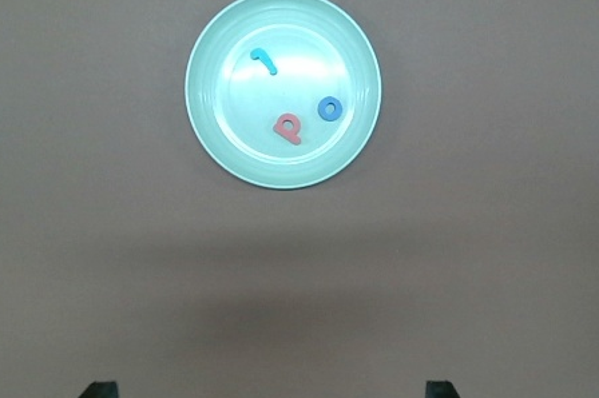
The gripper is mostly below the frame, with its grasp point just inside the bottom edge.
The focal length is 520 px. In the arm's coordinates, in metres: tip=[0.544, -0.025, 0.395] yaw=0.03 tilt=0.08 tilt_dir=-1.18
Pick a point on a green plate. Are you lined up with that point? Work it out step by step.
Green plate: pixel (282, 71)
Spot straight below the gripper: (286, 194)
Error right in the image ≈ 0.000 m
Error up in the image ≈ 0.130 m
Image right, in the arm's axes = (cos(yaw), sin(yaw)) = (cos(0.03), sin(0.03)) = (1.000, 0.030)
Image up, in the arm's axes = (-sin(yaw), cos(yaw)) = (-0.030, 1.000)
Move = error right × image right + error up × image up = 0.000 × (1.000, 0.030) + 0.130 × (-0.030, 1.000) = (-0.004, 0.130) m
Target = tip + move = (0.544, -0.025) + (-0.004, 0.130) = (0.540, 0.105) m
Distance to move = √((-0.004)² + 0.130²) = 0.130 m
Lined up (within 0.02 m)? 0.130 ≥ 0.02, so no
